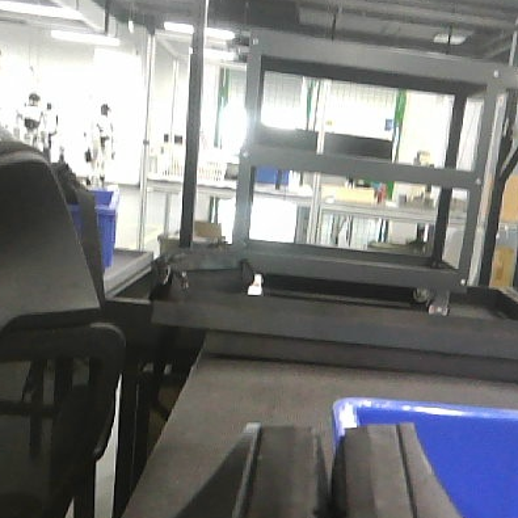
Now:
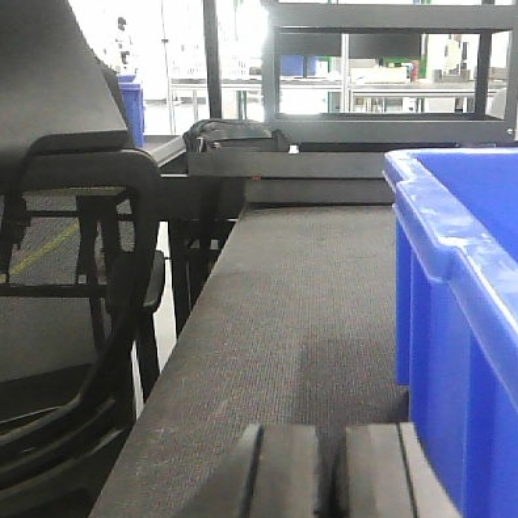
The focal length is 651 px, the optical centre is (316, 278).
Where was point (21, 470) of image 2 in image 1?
out of view
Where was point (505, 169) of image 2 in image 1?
[440, 422]
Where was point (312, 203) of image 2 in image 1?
[268, 362]
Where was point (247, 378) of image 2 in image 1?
out of view
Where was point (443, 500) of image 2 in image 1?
on the gripper
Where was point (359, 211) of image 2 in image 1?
[313, 375]
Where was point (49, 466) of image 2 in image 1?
out of view
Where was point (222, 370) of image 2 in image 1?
out of view
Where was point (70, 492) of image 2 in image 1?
out of view
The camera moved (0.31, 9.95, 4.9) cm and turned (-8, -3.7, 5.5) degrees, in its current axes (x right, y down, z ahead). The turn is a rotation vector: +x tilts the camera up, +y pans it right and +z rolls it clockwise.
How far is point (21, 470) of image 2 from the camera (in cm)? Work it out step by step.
Same point in image 1: out of view, so can't triangulate
Depth ≈ 81.0 cm
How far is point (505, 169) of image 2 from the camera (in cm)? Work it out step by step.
Same point in image 1: (440, 422)
Lens distortion: small
Without the rotation = (440, 422) rotated by (8, 3.7, -5.5) degrees = (490, 316)
Parallax in y = 316 − 169 = 147 px
Pixels from centre = 316 − 278 = 38 px
Depth = (focal length × move down − pixels from centre × move ahead) / parallax = (651 × 9.95 − 38 × 4.9) / 147 = (6477.45 − 186.2) / 147 = 6291.25 / 147 = 42.8 cm
